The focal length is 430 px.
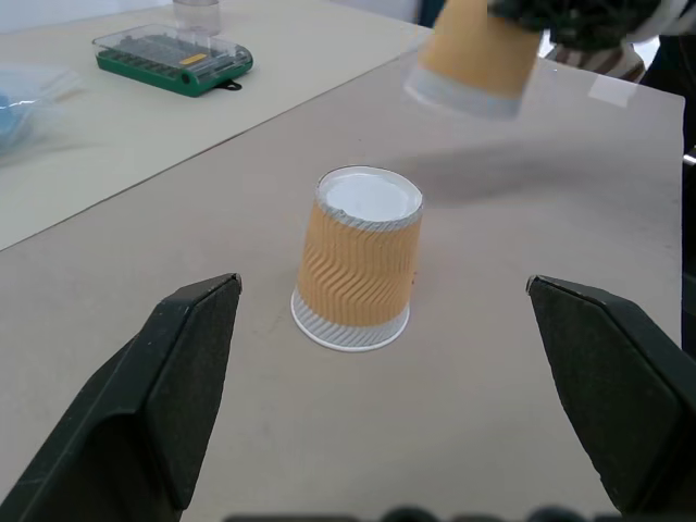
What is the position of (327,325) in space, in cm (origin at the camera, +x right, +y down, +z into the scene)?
(-1.1, 3.4, 23.1)

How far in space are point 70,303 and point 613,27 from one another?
0.37 metres

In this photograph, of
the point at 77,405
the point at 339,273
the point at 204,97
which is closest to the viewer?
the point at 77,405

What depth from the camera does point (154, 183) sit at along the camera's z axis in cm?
33.4

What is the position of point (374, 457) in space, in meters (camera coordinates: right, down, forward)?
(0.012, 0.088, 0.191)

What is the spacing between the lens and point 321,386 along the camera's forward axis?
0.709ft

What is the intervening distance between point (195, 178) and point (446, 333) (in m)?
0.23

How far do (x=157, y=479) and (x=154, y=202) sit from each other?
11.24 inches

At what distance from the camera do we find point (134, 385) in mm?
61

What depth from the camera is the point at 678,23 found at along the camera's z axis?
280 millimetres

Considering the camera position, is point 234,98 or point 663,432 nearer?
point 663,432

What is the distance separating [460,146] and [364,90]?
0.15m

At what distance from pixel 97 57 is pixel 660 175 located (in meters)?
0.62

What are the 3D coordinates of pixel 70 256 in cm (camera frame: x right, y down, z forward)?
(-17.3, -0.3, 26.7)

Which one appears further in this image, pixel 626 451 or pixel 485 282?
pixel 485 282

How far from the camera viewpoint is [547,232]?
0.34 metres

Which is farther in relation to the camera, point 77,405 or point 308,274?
point 308,274

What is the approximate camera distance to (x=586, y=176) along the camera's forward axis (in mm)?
415

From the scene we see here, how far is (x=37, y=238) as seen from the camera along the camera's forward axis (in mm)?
275

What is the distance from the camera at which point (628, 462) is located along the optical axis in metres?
0.07

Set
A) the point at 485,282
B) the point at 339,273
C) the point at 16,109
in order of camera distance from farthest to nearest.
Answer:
the point at 16,109, the point at 485,282, the point at 339,273

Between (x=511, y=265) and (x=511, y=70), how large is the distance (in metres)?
0.13

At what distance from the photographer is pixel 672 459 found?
0.199 feet
